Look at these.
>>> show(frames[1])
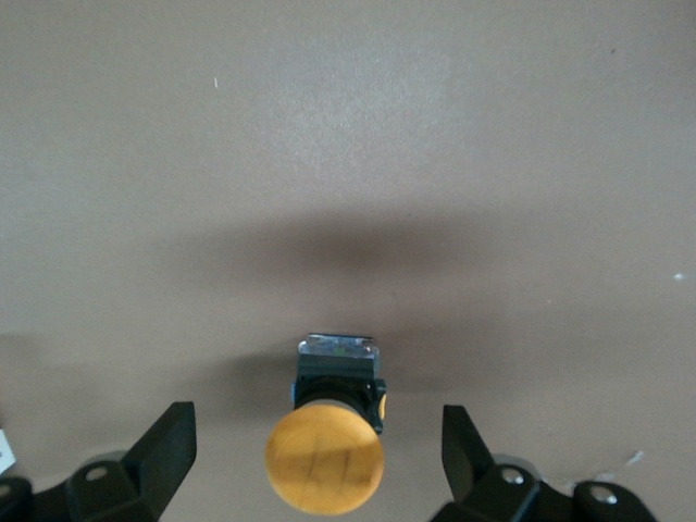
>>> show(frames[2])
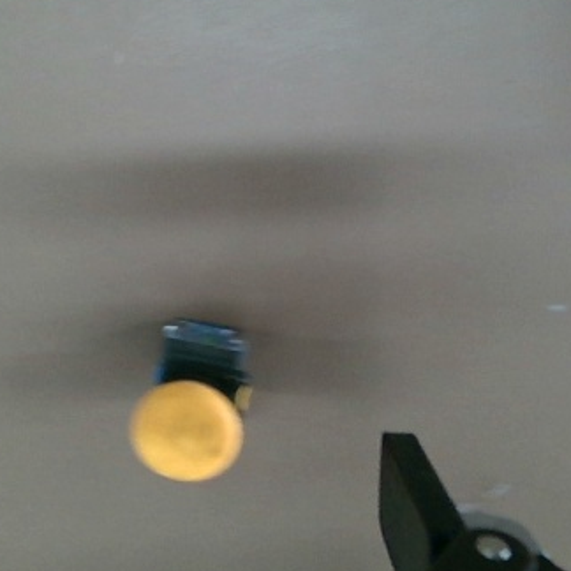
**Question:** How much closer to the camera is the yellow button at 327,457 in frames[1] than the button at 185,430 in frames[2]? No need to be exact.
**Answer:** 0.12 m.

